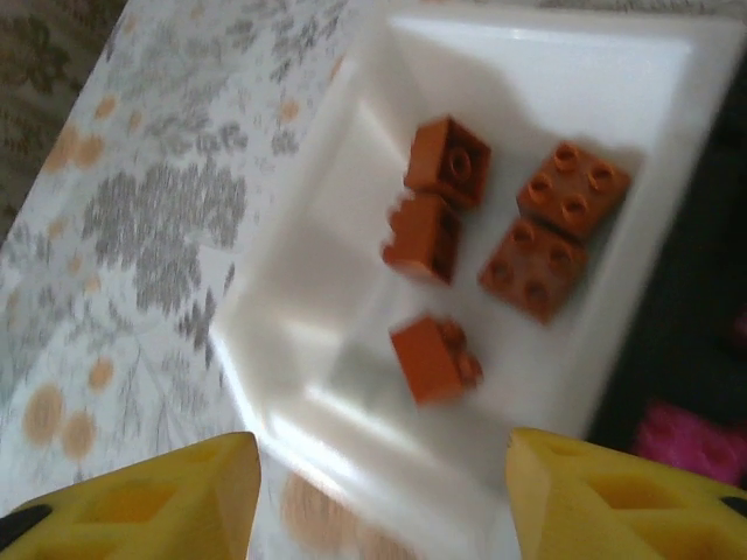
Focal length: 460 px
Depth-wise, along the approach, the small orange-brown plastic brick @ (532, 271) lies in front of the fingers by 94 mm.
With respect to the gripper tips, the lateral displacement of the small orange-brown plastic brick @ (532, 271) is 61 mm right.
Depth-wise, along the approach, the orange brick @ (439, 368) lies in front of the fingers by 72 mm.
Aligning the TCP with the orange brick @ (439, 368) requires a shift to the right.
